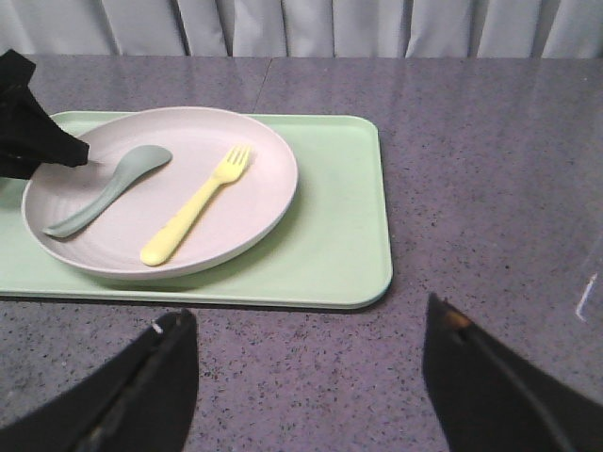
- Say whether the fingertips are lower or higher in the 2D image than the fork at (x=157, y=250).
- Lower.
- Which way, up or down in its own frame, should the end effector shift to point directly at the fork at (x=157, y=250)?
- Down.
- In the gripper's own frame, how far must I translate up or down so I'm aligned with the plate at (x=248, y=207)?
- 6.7 cm down.
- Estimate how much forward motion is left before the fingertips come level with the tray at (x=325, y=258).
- 22.8 cm.
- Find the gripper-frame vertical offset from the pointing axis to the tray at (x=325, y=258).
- 8.7 cm down.
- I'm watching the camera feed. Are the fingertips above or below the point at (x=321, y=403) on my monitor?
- Above.
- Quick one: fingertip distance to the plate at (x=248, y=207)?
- 30.1 cm.
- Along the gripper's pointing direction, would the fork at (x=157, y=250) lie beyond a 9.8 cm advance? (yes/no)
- Yes.
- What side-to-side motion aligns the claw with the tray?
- 1.6 cm to the right.
